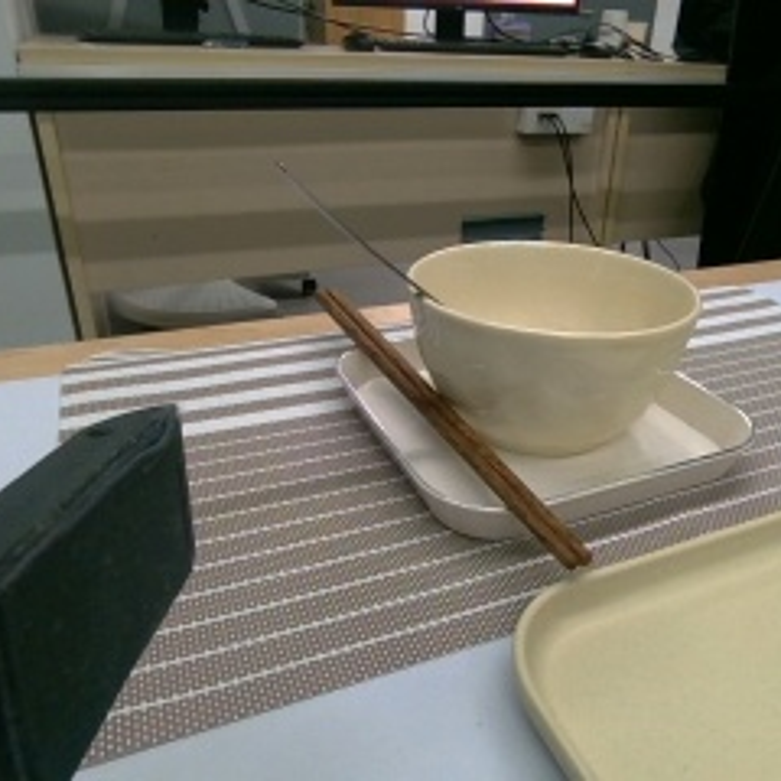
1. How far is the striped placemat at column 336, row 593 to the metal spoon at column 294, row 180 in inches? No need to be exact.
49 inches
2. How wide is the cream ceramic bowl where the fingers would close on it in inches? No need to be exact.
4 inches
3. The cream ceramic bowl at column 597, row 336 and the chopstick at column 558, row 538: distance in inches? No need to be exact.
3 inches
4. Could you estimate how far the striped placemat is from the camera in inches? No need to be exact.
9 inches
